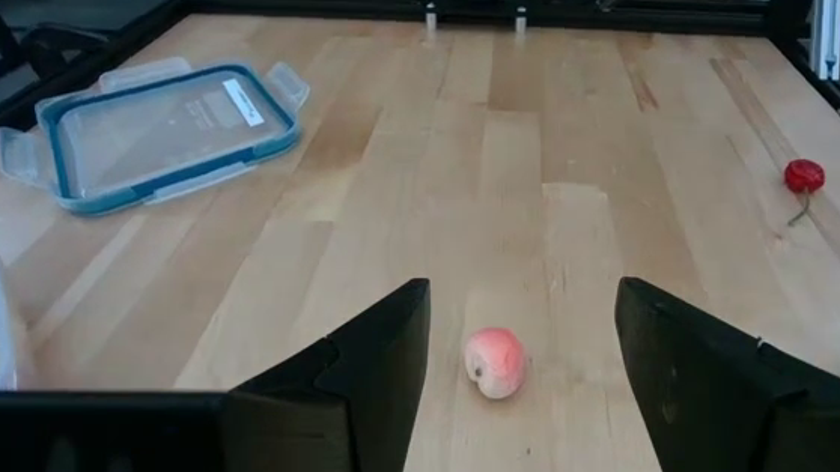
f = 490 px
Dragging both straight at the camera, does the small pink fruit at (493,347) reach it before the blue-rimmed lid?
yes
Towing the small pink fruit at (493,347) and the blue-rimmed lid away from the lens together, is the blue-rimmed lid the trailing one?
no
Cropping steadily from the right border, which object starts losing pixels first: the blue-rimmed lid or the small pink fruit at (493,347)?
the small pink fruit
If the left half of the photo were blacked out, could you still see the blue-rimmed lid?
no
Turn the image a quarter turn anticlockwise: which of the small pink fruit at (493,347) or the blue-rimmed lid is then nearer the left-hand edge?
the blue-rimmed lid
